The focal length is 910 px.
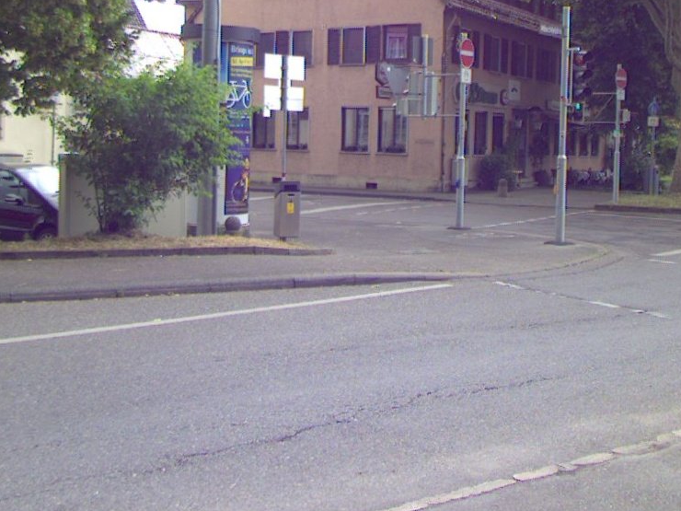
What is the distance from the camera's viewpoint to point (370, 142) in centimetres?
3365

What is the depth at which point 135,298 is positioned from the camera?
345 inches

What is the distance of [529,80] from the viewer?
128 feet

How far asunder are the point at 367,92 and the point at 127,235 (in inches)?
900

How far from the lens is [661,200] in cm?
2594

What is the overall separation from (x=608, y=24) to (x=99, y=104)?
2516cm

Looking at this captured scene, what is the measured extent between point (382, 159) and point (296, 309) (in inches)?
993

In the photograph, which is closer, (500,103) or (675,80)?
(675,80)

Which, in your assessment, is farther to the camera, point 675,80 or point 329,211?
point 675,80

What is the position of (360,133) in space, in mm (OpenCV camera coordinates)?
(743, -4489, 34185)

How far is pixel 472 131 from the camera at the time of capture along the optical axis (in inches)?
1376

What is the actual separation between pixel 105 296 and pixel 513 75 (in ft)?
102

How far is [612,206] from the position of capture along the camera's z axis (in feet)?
81.3

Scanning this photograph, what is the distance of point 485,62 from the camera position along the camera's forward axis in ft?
116

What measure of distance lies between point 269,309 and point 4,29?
4.98 m

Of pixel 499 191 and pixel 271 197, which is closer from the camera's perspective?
pixel 271 197

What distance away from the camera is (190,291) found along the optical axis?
9223 mm

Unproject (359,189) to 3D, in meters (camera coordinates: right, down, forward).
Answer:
(0.64, -2.19, 30.88)

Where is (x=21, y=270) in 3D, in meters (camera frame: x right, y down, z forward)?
(-3.27, 0.14, 9.38)

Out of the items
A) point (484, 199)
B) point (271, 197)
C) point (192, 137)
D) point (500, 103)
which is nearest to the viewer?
point (192, 137)

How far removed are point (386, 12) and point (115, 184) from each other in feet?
74.3

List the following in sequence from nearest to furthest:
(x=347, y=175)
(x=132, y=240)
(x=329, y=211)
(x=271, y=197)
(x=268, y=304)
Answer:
(x=268, y=304) < (x=132, y=240) < (x=271, y=197) < (x=329, y=211) < (x=347, y=175)

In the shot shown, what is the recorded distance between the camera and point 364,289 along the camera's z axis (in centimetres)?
973
